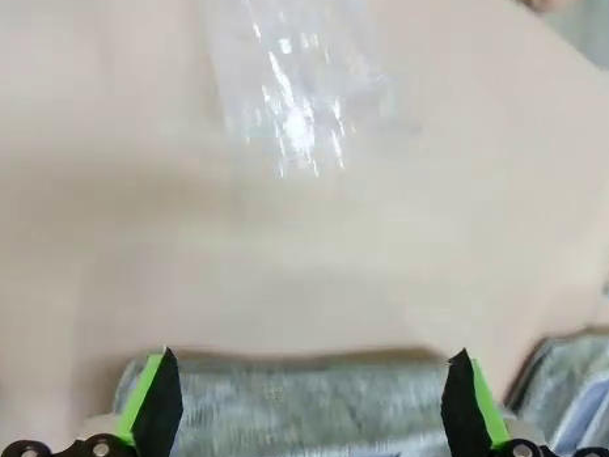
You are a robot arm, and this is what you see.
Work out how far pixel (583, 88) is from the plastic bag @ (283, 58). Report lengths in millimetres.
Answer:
269 millimetres
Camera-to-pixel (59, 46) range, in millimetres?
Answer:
191 millimetres
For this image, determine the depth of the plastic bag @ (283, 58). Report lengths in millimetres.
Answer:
238 millimetres
